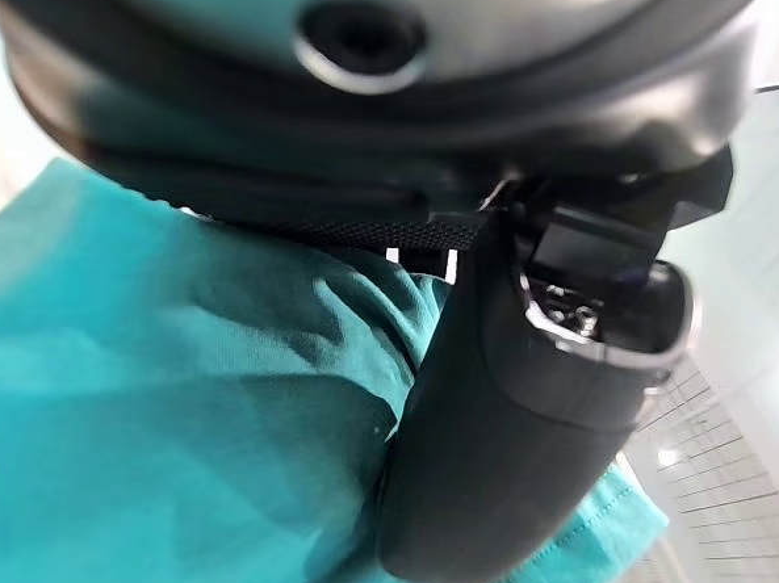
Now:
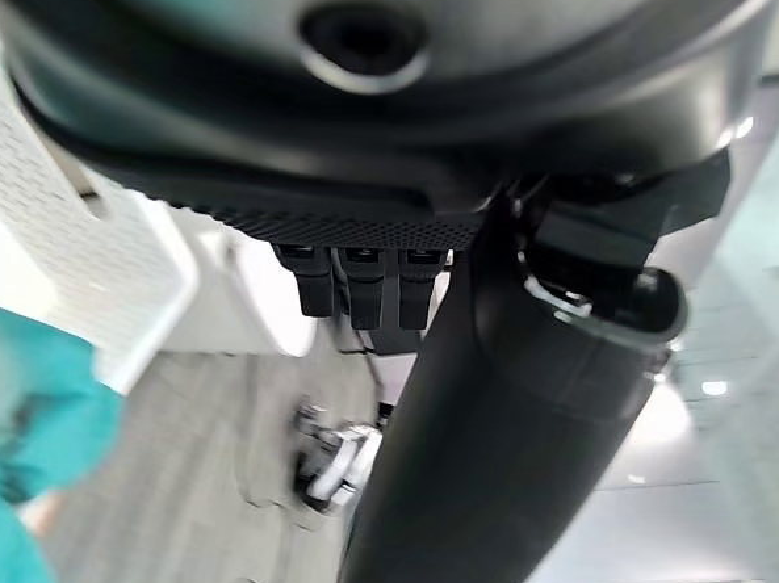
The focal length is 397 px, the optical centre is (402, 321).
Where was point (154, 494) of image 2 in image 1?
hidden
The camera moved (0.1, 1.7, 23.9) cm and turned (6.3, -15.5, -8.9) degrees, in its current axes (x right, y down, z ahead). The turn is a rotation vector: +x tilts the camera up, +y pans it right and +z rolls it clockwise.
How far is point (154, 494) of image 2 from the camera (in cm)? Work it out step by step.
Same point in image 1: hidden, so can't triangulate
Depth by eye ≈ 95.1 cm
